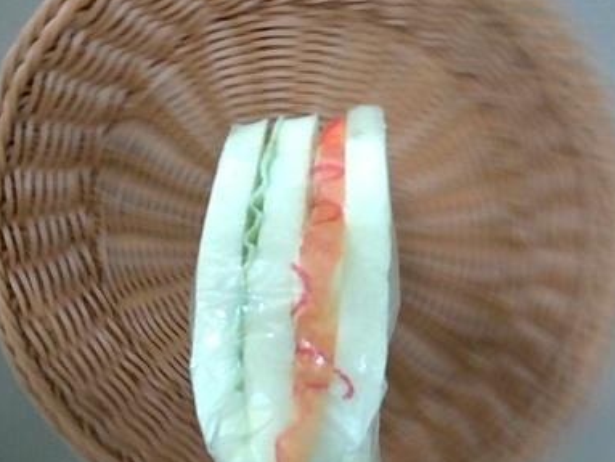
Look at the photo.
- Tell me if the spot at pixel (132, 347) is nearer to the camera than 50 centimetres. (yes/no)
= Yes
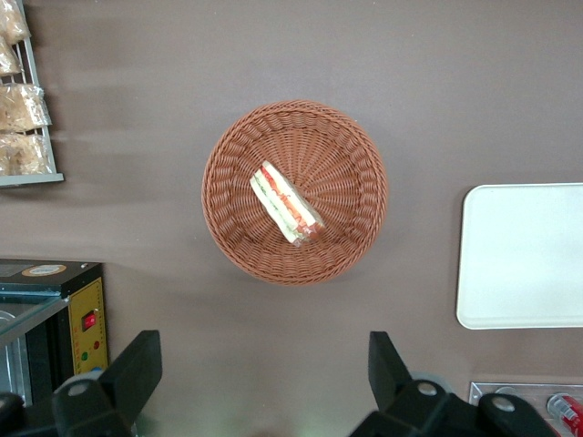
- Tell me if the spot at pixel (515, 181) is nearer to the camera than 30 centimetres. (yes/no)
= No
